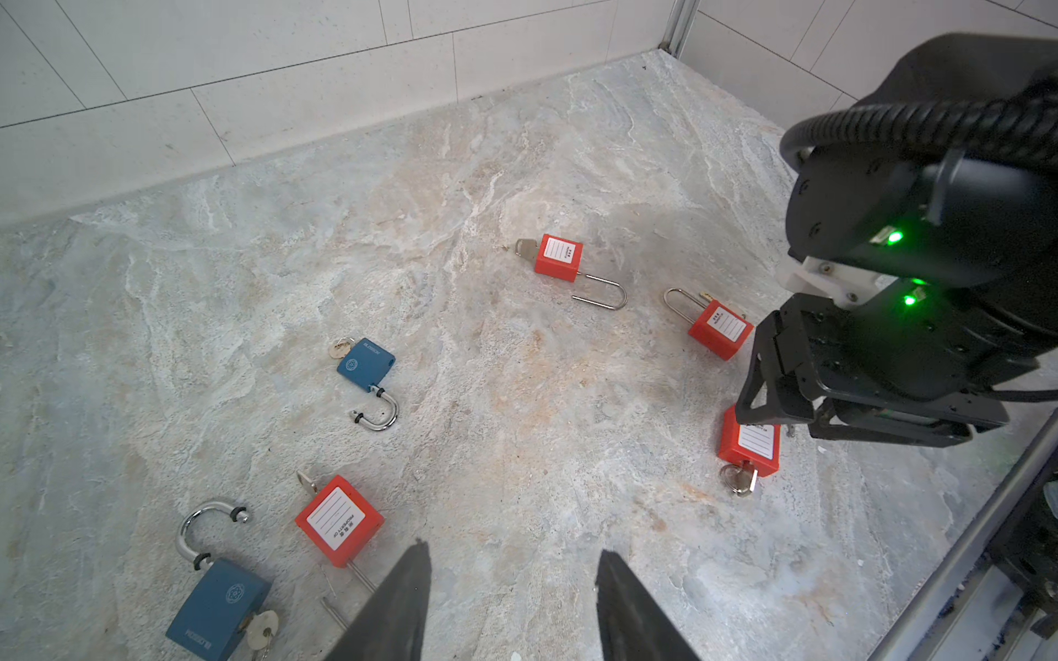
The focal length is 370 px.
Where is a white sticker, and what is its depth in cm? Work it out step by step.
Position in the image: (336, 517)
Edge pixels: (321, 503), (350, 533)
Apparent span = sqrt((350 - 321)^2 + (533 - 503)^2) = 42 px
True span ≈ 2.9 cm
Distance = focal length * true span / apparent span = 370 * 2.9 / 42 = 25.5 cm
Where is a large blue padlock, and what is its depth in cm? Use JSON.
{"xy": [207, 629], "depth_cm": 22.9}
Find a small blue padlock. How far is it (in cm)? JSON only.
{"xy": [365, 363], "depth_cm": 32.7}
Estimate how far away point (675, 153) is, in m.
0.535
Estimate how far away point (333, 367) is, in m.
0.340
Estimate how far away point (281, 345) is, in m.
0.348
